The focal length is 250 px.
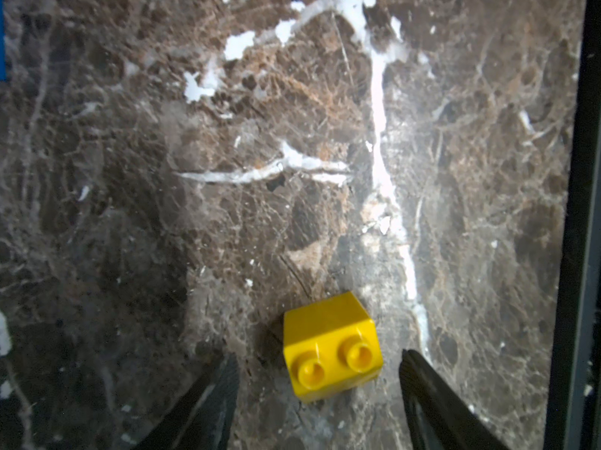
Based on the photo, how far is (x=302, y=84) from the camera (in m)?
0.106

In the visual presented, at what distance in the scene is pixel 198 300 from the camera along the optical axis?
0.111 m

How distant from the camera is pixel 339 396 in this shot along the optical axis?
0.117 m

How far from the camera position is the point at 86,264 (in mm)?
107

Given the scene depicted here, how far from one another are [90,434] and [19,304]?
2.28 inches

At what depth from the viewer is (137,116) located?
0.104m

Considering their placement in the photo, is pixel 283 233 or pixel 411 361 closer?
pixel 411 361

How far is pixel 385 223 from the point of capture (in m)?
0.112

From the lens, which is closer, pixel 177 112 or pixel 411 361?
pixel 411 361

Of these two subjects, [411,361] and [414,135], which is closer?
[411,361]

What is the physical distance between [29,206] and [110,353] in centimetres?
6.3

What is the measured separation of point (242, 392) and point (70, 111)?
12.9 cm

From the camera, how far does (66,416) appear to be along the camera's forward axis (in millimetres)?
111

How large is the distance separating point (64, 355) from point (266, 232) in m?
0.094

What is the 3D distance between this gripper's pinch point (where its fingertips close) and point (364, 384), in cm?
3.9

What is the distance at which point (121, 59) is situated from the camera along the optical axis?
0.336 feet

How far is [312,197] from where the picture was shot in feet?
0.361

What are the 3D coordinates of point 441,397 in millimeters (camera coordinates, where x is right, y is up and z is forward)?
(39, -44, 68)

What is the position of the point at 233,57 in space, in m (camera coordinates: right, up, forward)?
(-0.027, 0.065, 0.104)

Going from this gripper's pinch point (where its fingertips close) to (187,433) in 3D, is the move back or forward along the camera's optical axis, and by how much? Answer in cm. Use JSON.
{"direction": "back", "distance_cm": 3.1}

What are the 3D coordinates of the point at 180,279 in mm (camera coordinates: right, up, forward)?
(-50, -21, 110)

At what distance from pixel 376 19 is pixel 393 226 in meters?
0.085

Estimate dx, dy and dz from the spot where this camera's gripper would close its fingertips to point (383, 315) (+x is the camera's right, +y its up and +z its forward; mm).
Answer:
(33, 9, 19)

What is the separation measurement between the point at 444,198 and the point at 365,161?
4.1cm

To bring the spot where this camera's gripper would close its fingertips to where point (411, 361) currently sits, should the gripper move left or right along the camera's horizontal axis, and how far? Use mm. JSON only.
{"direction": "right", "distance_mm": 32}
